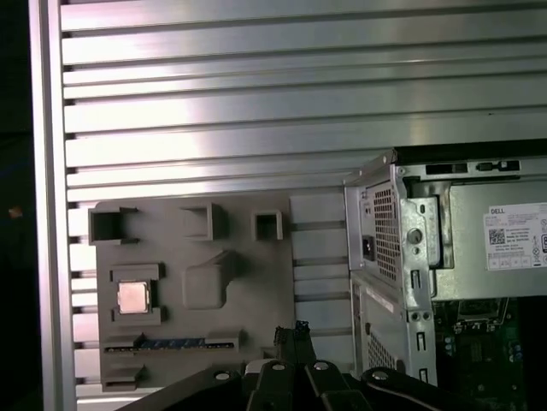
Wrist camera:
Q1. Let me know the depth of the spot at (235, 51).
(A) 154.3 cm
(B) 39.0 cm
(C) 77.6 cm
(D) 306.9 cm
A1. B

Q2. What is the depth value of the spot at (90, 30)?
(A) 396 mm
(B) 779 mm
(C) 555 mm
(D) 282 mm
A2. A

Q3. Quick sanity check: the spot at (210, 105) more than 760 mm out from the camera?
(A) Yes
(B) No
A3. B

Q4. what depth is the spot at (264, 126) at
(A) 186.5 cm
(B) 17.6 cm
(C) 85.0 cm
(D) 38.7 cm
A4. D

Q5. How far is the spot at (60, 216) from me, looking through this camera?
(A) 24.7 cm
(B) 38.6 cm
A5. B

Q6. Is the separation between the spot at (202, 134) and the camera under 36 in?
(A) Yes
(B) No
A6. A

